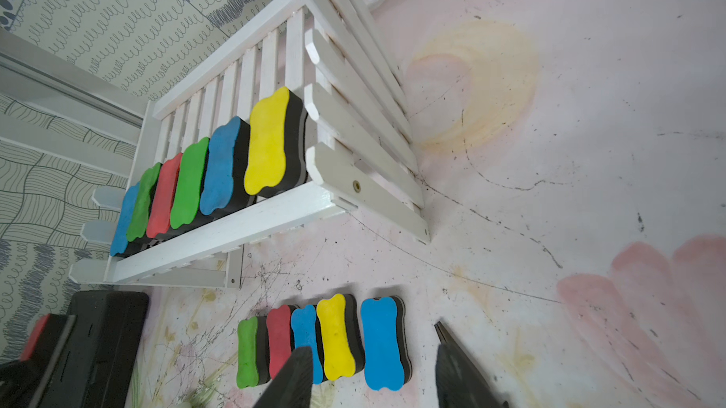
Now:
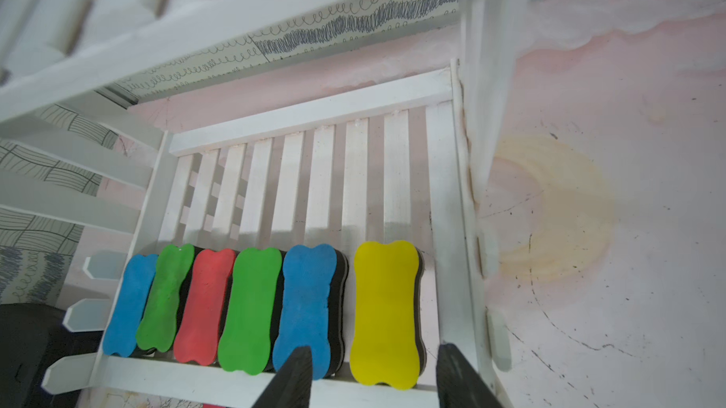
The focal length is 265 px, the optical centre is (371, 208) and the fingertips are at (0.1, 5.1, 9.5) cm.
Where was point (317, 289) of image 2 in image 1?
[227, 148]
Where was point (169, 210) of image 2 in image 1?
[156, 157]
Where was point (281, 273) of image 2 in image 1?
[207, 150]
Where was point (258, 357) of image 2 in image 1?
[191, 210]
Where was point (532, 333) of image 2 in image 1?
[469, 194]
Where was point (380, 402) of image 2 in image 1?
[270, 208]
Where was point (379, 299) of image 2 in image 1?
[262, 134]
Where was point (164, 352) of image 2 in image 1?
[142, 237]
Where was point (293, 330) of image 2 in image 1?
[213, 181]
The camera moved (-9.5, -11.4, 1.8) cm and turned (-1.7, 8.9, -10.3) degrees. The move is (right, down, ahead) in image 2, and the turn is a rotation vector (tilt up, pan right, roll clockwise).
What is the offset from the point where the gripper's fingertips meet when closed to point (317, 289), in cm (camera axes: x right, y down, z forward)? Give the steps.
Match in image 1: (227, 148)
Lens distortion: small
Corrected for the turn = (227, 148) rotated by (1.7, -8.9, 10.3) degrees = (183, 101)
Disparity in y = 101 - 289 = -188 px
Pixels from centre = 101 - 208 = -107 px
Depth = (focal length * move down - pixels from centre * move ahead) / disparity = (265 * (-11.4) - (-107) * 1.8) / (-188) = (-3021 - (-192.6)) / (-188) = -2828.4 / (-188) = 15.0 cm
Right of the camera ≈ -3.1 cm
Down from the camera ≈ 4.3 cm
From the fingertips = (right, down, depth) - fingertips = (-3.1, 4.3, 15.0) - (0.1, 5.1, 9.5) = (-3.2, -0.8, 5.5) cm
Between the fingers? no
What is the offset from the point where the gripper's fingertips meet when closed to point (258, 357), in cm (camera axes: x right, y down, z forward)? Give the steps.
Match in image 1: (191, 210)
Lens distortion: small
Corrected for the turn = (191, 210) rotated by (1.7, -8.9, 10.3) degrees = (127, 161)
Disparity in y = 161 - 357 = -196 px
Pixels from centre = 161 - 208 = -47 px
Depth = (focal length * move down - pixels from centre * move ahead) / disparity = (265 * (-11.4) - (-47) * 1.8) / (-196) = (-3021 - (-84.6)) / (-196) = -2936.4 / (-196) = 15.0 cm
Right of the camera ≈ -6.4 cm
Down from the camera ≈ 7.9 cm
From the fingertips = (right, down, depth) - fingertips = (-6.4, 7.9, 15.0) - (0.1, 5.1, 9.5) = (-6.5, 2.8, 5.5) cm
Between the fingers? no
